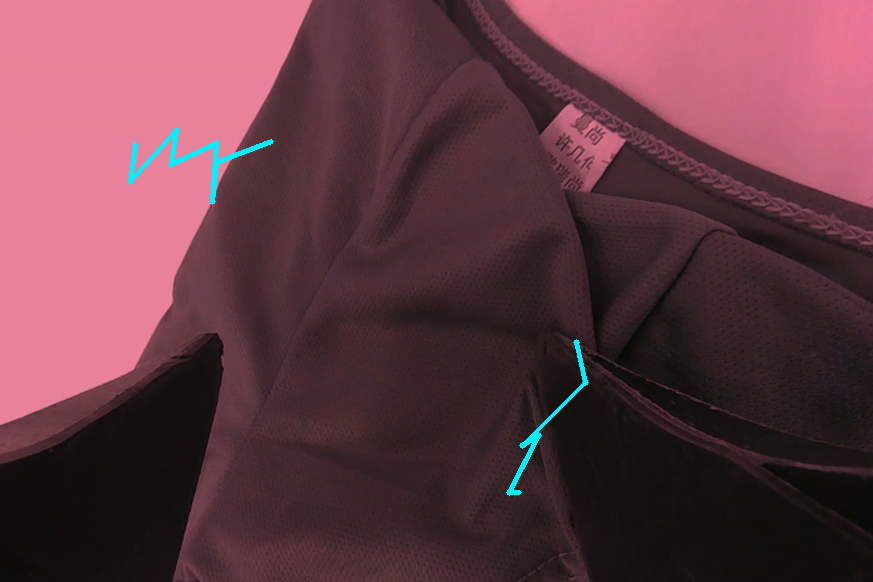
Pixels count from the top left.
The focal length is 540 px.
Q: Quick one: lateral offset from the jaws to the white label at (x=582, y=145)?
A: Probably 5.6 centimetres to the right.
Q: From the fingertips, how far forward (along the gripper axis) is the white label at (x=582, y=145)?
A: It's 4.3 centimetres.
